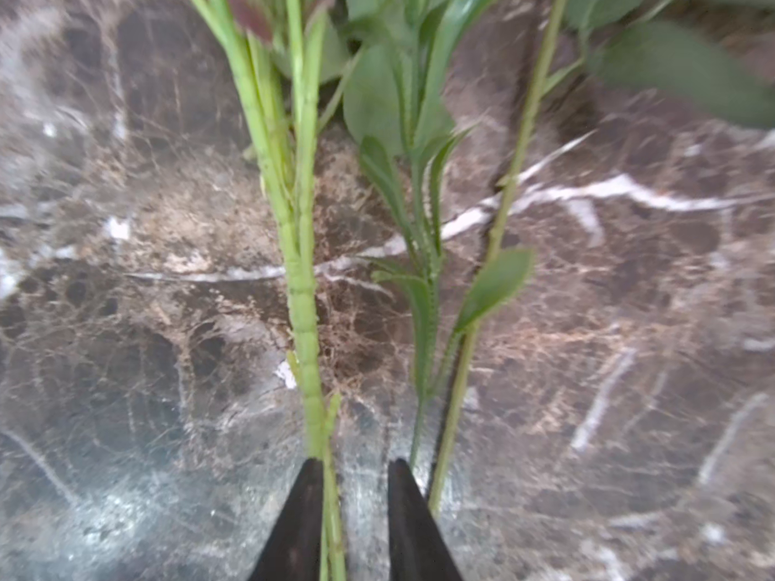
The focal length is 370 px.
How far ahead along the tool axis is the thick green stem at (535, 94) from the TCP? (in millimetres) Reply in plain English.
Projected onto the approach axis, the distance from the fingertips to the thick green stem at (535, 94) comes to 84 mm.
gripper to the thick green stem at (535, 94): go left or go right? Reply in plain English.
The lateral correction needed for the thick green stem at (535, 94) is to the right.
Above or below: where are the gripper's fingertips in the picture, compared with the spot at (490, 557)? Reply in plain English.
The gripper's fingertips appear above the spot at (490, 557) in the picture.
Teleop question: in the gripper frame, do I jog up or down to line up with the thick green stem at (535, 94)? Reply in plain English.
To aim directly at the thick green stem at (535, 94), the end effector must shift, in its own frame, up.
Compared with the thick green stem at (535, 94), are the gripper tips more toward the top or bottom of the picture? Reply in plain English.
The gripper tips are nearer the bottom of the picture than the thick green stem at (535, 94).
